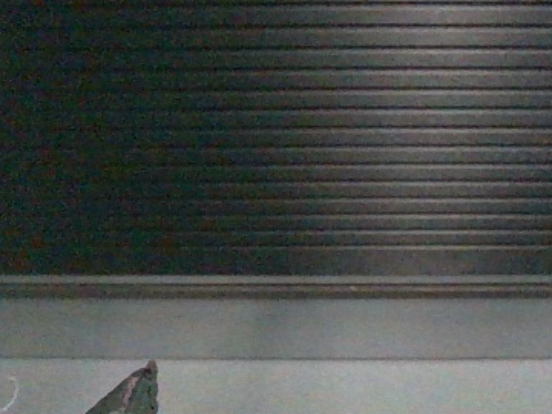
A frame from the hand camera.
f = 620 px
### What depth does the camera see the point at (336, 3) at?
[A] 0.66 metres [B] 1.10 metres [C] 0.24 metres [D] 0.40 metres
A

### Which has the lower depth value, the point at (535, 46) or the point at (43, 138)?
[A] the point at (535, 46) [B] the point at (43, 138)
A

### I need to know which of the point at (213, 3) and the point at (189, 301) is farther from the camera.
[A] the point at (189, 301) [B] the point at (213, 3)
A

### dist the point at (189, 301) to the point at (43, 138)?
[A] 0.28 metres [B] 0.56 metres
A

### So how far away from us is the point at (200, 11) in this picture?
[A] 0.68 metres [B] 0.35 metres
A

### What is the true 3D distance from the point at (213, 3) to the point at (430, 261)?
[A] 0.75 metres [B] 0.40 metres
B

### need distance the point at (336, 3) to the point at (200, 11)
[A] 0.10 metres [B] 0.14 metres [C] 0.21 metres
B

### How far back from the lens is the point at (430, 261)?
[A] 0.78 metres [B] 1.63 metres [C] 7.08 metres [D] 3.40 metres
A

